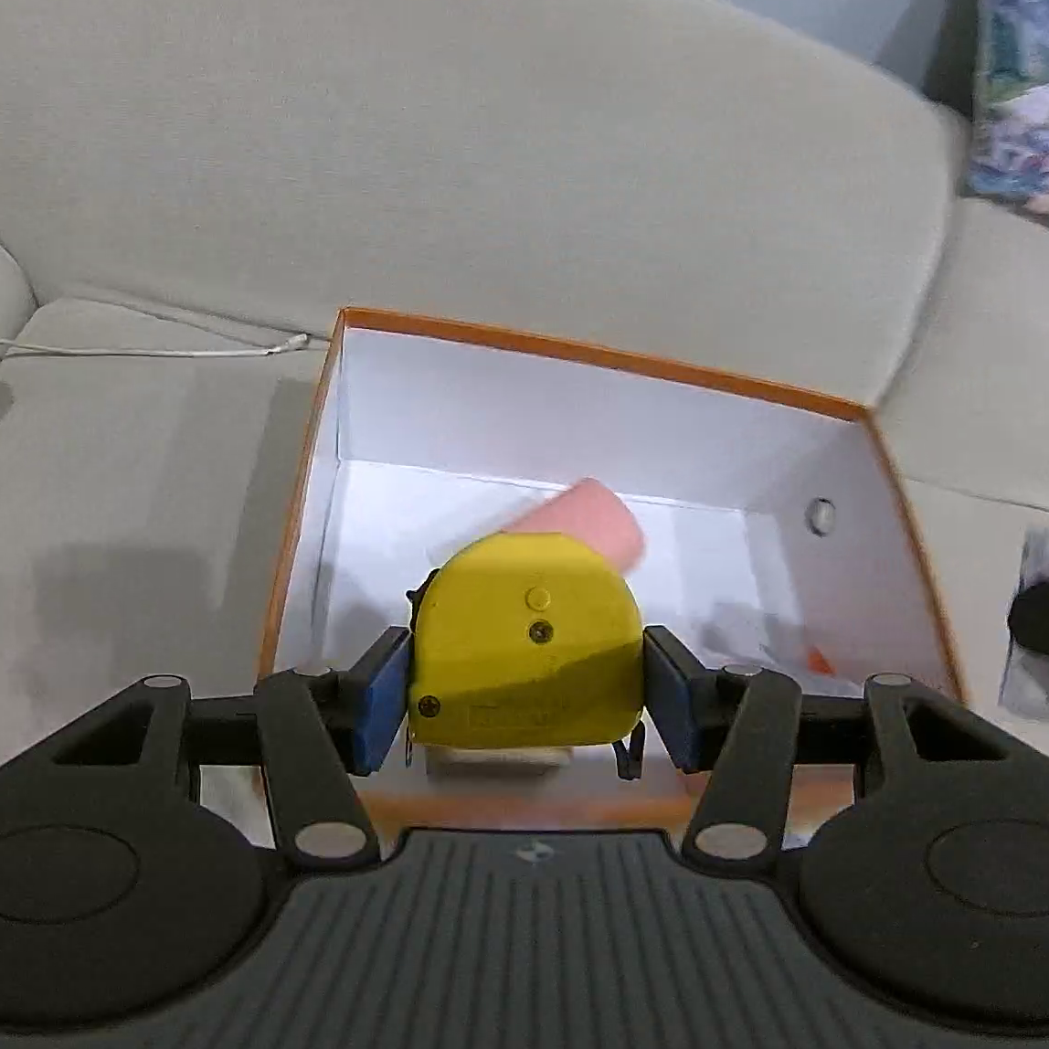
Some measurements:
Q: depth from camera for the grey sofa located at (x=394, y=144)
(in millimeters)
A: 406 millimeters
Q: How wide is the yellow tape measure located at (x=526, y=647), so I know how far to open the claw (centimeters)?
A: 5.1 centimeters
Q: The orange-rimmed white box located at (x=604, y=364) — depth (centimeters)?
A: 32.7 centimeters
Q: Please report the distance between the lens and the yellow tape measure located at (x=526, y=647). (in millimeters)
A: 145 millimeters
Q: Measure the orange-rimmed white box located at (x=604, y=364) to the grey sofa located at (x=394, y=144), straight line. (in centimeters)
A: 22.5 centimeters
